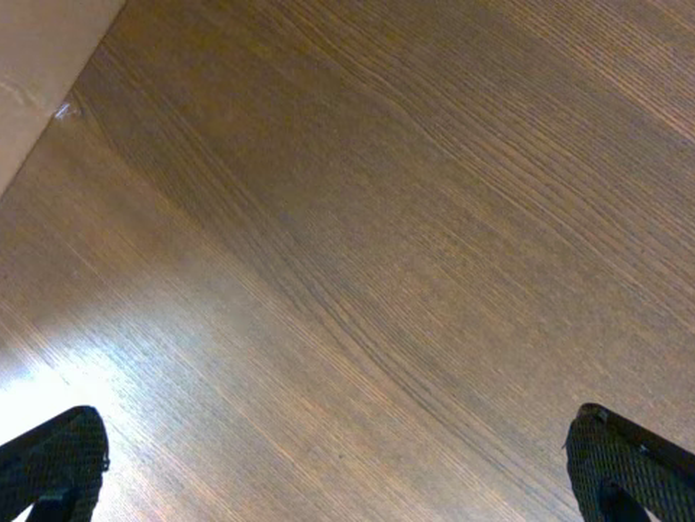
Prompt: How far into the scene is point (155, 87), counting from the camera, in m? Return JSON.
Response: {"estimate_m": 0.412}

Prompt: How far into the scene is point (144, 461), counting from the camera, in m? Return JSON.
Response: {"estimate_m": 0.417}

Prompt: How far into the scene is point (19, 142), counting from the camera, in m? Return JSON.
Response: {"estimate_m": 0.427}

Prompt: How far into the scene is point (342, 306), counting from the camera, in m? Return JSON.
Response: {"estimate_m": 0.377}

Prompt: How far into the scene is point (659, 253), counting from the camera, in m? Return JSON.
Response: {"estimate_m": 0.329}

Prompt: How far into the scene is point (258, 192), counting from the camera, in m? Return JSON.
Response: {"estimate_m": 0.392}

